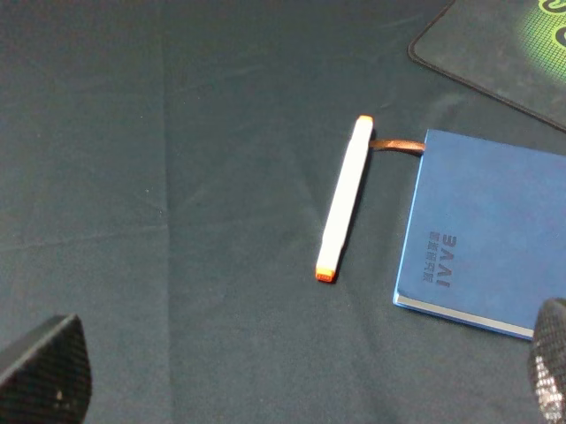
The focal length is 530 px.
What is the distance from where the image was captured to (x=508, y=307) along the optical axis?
35.2cm

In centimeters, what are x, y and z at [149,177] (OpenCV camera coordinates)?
(-11.0, -3.0, 42.7)

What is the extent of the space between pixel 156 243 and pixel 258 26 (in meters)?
0.253

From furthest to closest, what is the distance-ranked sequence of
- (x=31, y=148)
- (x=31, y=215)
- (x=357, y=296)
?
(x=31, y=148), (x=31, y=215), (x=357, y=296)

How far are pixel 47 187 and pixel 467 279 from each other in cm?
32.0

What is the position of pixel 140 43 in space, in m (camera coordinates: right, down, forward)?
(-0.140, -0.163, 0.513)

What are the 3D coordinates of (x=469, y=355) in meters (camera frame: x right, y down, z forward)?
(0.116, 0.090, 0.346)

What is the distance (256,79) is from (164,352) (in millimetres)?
256

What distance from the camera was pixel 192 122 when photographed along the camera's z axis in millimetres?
458

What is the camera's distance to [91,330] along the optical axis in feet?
1.173

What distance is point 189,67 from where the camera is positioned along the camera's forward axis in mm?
495

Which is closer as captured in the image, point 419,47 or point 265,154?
point 265,154

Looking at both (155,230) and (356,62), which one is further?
(356,62)

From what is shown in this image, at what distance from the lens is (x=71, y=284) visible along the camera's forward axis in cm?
37.6

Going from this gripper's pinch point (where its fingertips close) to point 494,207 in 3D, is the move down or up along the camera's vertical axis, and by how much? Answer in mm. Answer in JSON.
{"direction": "up", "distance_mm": 36}

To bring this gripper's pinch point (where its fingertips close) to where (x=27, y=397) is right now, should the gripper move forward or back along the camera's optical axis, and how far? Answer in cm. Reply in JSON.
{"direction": "back", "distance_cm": 3.7}

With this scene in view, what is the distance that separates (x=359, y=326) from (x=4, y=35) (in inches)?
17.17

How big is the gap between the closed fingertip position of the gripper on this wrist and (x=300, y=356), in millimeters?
232

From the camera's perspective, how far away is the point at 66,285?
1.232 feet

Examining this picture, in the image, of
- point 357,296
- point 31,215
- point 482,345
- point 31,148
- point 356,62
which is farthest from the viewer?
point 356,62

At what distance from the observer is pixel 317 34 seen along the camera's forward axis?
0.518m

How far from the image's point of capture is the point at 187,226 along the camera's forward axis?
40.1 cm

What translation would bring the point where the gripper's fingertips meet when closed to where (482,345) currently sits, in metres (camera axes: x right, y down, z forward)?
(0.039, -0.002, -0.007)

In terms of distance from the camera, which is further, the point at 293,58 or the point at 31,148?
the point at 293,58

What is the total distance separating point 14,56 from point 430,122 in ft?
1.262

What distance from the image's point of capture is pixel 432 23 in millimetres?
522

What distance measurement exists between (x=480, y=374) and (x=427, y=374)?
0.774ft
